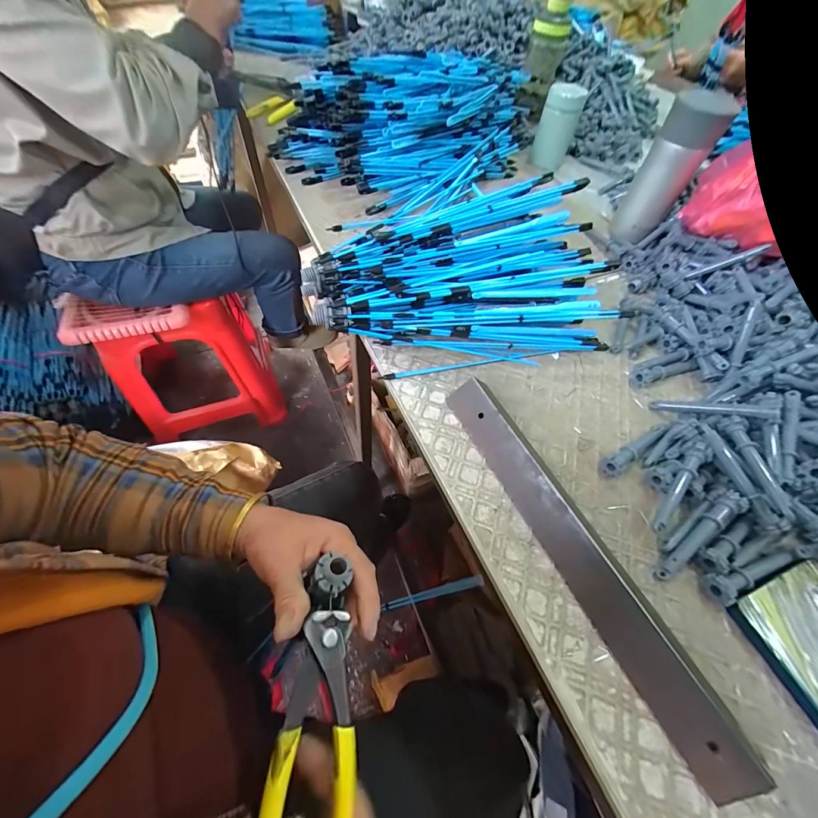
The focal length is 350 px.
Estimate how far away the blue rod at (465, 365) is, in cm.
38.6
